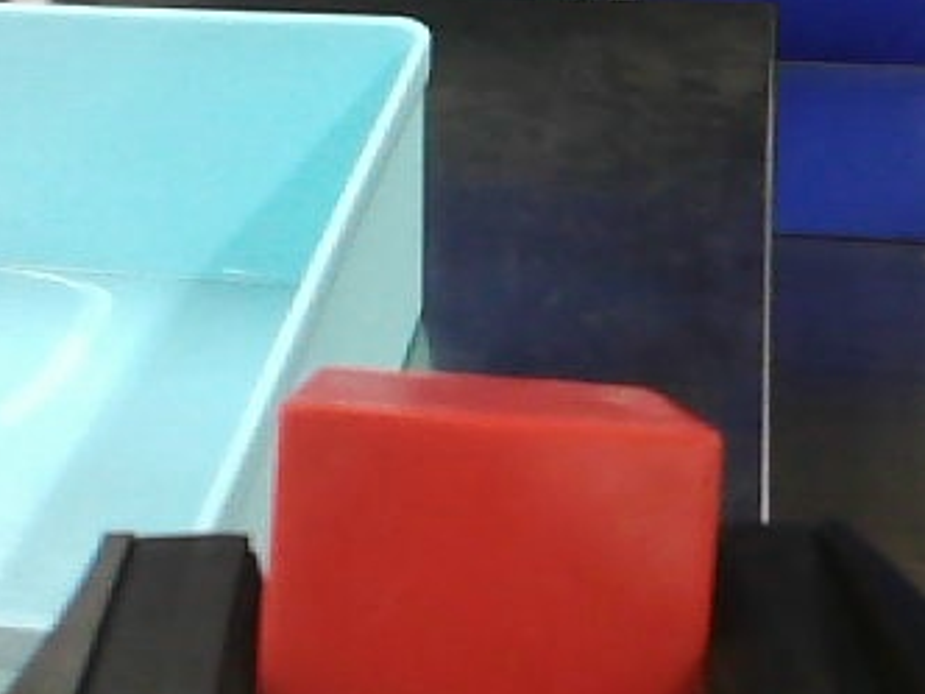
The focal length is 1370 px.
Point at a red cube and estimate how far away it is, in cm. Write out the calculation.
Location: (497, 544)
Edges: (266, 606), (705, 636)
Size in pixels = √((705 − 266)² + (636 − 606)²) = 440 px
Physical size ≈ 3.3 cm
Distance from the camera = focal length × physical size ÷ size in pixels = 1370 × 3.3 ÷ 440 = 10.3 cm
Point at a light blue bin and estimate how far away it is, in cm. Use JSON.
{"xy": [51, 243], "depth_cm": 47.6}
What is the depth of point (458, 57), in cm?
60.2
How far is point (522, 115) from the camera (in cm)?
55.9
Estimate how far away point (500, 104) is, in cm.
56.7
